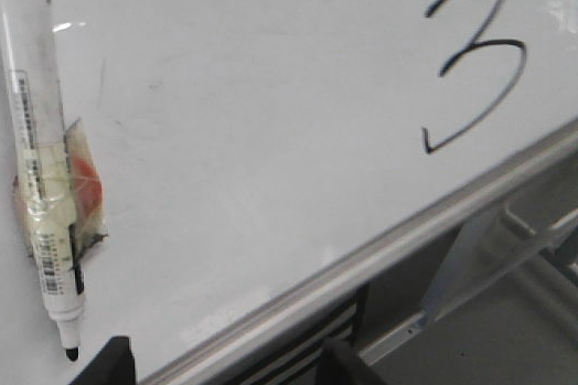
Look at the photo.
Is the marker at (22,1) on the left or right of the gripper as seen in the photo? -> Left
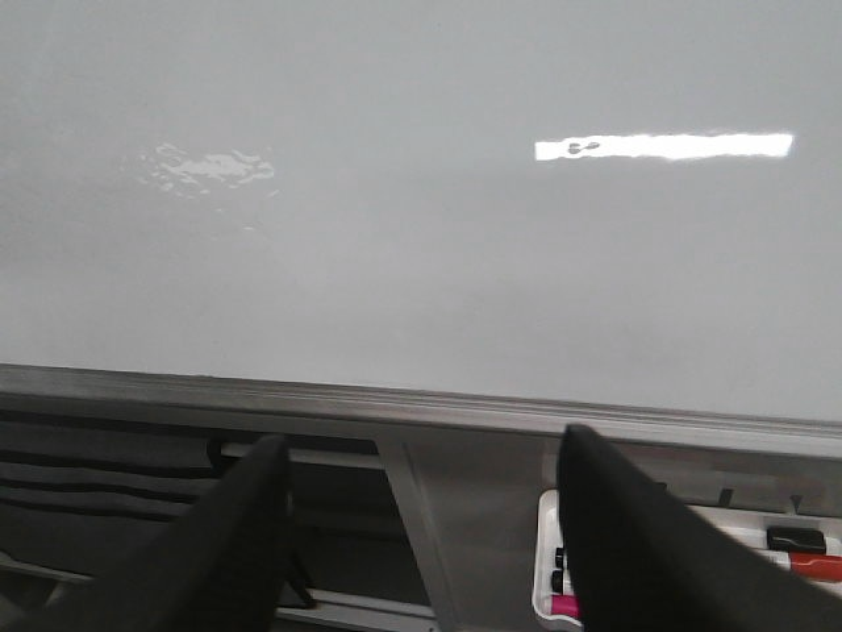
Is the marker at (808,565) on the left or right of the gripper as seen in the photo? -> Right
